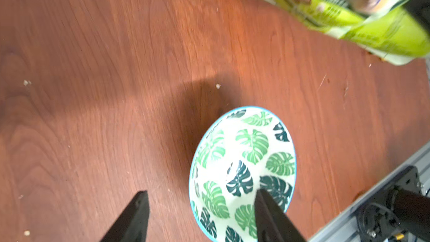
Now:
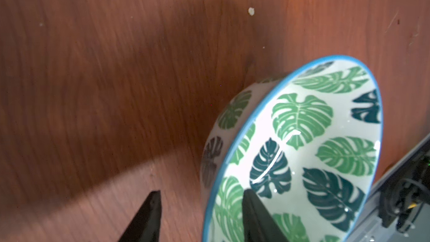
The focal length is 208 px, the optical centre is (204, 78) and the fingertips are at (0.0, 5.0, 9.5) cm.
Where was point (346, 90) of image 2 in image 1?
[266, 123]
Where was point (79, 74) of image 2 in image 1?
[135, 122]
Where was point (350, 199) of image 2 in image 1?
[284, 191]
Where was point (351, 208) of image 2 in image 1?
[285, 196]
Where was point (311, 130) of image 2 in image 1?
[261, 151]
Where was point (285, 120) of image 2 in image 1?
[245, 146]
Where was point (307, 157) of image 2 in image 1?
[261, 169]
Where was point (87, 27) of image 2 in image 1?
[140, 101]
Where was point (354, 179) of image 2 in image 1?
[285, 178]
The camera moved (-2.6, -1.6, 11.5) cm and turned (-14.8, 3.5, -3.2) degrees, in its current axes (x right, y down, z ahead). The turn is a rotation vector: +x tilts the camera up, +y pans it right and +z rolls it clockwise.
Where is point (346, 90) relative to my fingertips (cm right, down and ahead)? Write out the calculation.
Match in image 1: (266, 123)
Lens distortion: small
Corrected for the turn = (266, 123) rotated by (14.8, -3.5, 3.2) degrees = (250, 71)
Parallax in x = 250 − 346 = -96 px
Pixels from centre = 250 − 204 = 46 px
Depth = (focal length × move right − pixels from centre × move ahead) / parallax = (208 × (-2.6) − 46 × 11.5) / (-96) = (-540.8 − 529) / (-96) = -1069.8 / (-96) = 11.1 cm
Right of the camera = (x − centre x) × depth / focal length = (346 − 204) × 11.1 / 208 = 7.6 cm
Down from the camera = (y − centre y) × depth / focal length = (90 − 78) × 11.1 / 208 = 0.6 cm
From the fingertips = (right, down, depth) − fingertips = (7.6, 0.6, 11.1) − (0.0, 5.0, 9.5) = (7.6, -4.4, 1.6) cm
Between the fingers? no
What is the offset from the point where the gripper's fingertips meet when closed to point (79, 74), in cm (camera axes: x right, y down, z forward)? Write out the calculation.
Match in image 1: (135, 122)
Lens distortion: small
Corrected for the turn = (135, 122) rotated by (14.8, -3.5, 3.2) degrees = (121, 64)
Parallax in x = 121 − 79 = 42 px
Pixels from centre = 121 − 204 = -83 px
Depth = (focal length × move right − pixels from centre × move ahead) / parallax = (208 × (-2.6) − (-83) × 11.5) / 42 = (-540.8 − (-954.5)) / 42 = 413.7 / 42 = 9.8 cm
Right of the camera = (x − centre x) × depth / focal length = (79 − 204) × 9.8 / 208 = -5.9 cm
Down from the camera = (y − centre y) × depth / focal length = (74 − 78) × 9.8 / 208 = -0.2 cm
From the fingertips = (right, down, depth) − fingertips = (-5.9, -0.2, 9.8) − (0.0, 5.0, 9.5) = (-5.9, -5.2, 0.3) cm
Between the fingers? no
